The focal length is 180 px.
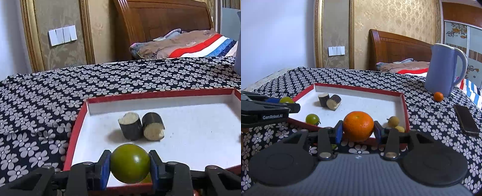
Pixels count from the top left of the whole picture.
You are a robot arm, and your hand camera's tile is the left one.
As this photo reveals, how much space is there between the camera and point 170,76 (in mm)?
529

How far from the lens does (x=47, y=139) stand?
1.031ft

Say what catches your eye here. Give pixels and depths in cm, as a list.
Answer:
- green tomato (129,163): 12.7 cm
- flowered cloth (20,114): 40.9 cm
- red tray (77,128): 28.6 cm

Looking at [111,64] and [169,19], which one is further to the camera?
[169,19]

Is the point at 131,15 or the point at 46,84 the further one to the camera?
the point at 131,15

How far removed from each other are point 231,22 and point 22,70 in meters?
3.56

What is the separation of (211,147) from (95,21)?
112.8 centimetres

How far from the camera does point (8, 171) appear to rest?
0.24 meters

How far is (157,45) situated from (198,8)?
4.566 feet

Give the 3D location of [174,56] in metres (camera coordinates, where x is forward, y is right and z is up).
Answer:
(1.066, 0.321, 0.253)

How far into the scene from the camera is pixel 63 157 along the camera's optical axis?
26.7 centimetres

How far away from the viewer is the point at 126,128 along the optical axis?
284 mm

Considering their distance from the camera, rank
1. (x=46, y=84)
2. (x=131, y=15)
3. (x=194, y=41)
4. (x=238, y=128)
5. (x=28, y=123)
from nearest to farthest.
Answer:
(x=238, y=128) < (x=28, y=123) < (x=46, y=84) < (x=131, y=15) < (x=194, y=41)

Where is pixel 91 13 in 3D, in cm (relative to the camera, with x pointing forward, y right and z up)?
(112.6, -19.6, 56.1)

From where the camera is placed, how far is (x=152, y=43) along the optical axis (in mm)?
1261

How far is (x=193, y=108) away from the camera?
0.35 m

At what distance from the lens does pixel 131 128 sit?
282mm

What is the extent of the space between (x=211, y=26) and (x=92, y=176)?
2.82m
